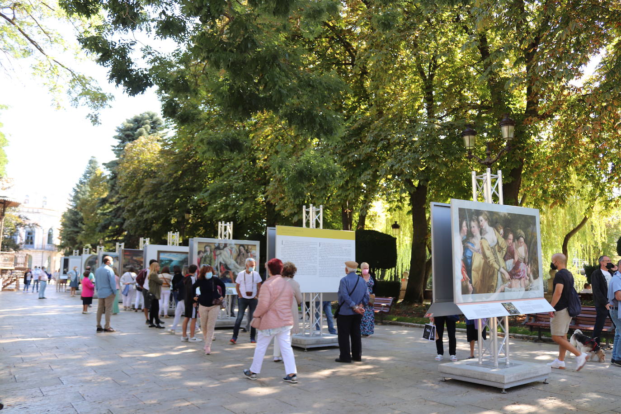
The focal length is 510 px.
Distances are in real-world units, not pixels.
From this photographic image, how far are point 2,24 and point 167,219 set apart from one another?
16.8m

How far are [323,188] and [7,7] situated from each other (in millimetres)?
11112

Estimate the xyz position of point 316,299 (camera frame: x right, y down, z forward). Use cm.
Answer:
(14, 212, 1173)

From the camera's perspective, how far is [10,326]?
14.5m

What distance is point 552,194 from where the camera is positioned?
1914cm

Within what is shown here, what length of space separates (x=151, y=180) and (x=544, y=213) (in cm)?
2201

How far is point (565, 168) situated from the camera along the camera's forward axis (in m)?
15.4

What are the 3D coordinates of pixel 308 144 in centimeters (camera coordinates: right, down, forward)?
(-9, -227, 1872)

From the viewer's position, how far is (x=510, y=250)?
7.95 m

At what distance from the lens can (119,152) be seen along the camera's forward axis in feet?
169

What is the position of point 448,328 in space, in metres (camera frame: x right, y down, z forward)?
(2.53, 2.23, 9.38)

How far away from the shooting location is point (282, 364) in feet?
29.5

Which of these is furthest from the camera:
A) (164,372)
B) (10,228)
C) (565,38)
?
(10,228)

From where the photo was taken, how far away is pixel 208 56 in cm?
883

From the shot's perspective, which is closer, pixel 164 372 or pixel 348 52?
pixel 164 372

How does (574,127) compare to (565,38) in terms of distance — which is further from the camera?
(574,127)

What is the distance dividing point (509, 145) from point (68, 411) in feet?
40.8

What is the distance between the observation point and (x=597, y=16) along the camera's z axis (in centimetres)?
1141

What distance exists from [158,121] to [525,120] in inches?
1816

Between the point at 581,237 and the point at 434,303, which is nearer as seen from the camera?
the point at 434,303

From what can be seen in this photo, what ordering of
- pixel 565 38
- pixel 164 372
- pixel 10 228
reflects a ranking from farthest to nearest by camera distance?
pixel 10 228 > pixel 565 38 > pixel 164 372

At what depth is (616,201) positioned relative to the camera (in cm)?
1856

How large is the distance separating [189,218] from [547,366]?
2574 centimetres
